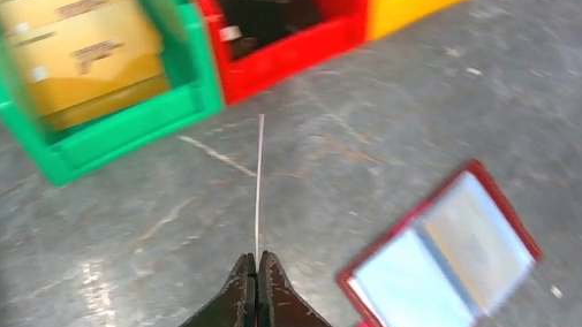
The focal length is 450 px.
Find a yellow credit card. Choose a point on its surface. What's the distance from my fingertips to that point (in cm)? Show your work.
Where the fingertips would meet: pixel (257, 267), depth ≈ 14.9 cm
Yellow credit card: pixel (78, 59), depth ≈ 29.6 cm
Ahead = object depth - fingertip depth = 29.6 - 14.9 = 14.7 cm
Right of the fingertips ≈ -12.0 cm
Down from the fingertips ≈ -11.8 cm
Straight-line distance = sqrt(ahead^2 + right^2 + down^2) = sqrt(14.7^2 + (-12.0)^2 + (-11.8)^2) = 22.3 cm
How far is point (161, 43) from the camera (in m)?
0.312
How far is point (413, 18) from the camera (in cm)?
33.9
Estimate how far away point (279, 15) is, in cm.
33.6
